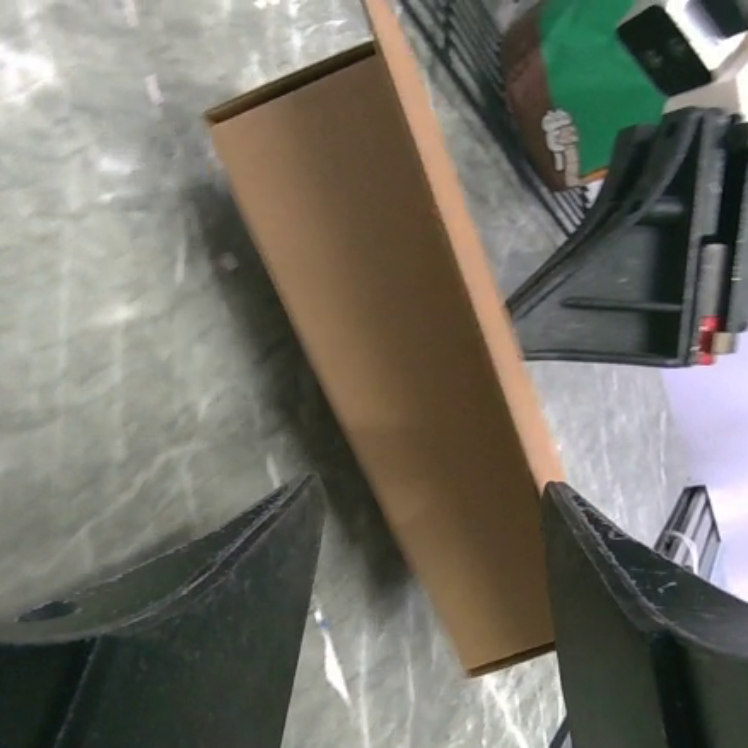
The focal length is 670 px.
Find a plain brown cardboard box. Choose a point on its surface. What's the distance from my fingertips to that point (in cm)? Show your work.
Where the fingertips would meet: pixel (428, 493), depth ≈ 14.9 cm
Plain brown cardboard box: pixel (345, 187), depth ≈ 18.4 cm
Forward = object depth - fingertip depth = 18.4 - 14.9 = 3.5 cm
Right of the fingertips ≈ -2.4 cm
Down from the fingertips ≈ -8.0 cm
Straight-line distance = √(forward² + right² + down²) = √(3.5² + (-2.4)² + (-8.0)²) = 9.1 cm
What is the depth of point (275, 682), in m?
0.12
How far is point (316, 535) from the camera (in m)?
0.15
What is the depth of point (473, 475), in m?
0.20
